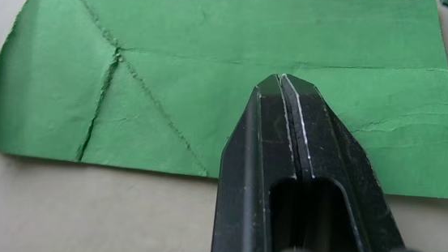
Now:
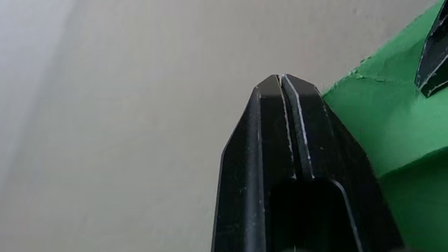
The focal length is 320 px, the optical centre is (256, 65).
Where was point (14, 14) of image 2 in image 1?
out of view
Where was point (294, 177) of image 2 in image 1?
on the gripper
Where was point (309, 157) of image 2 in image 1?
on the gripper
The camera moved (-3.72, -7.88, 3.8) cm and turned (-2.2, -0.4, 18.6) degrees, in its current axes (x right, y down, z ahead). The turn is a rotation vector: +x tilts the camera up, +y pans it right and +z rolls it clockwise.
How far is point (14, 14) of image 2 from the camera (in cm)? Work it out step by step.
Match in image 1: out of view, so can't triangulate
Depth by eye ≈ 15.0 cm
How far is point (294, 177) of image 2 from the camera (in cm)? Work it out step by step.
Match in image 1: it moves with the camera, so can't triangulate
Depth by eye ≈ 5.9 cm
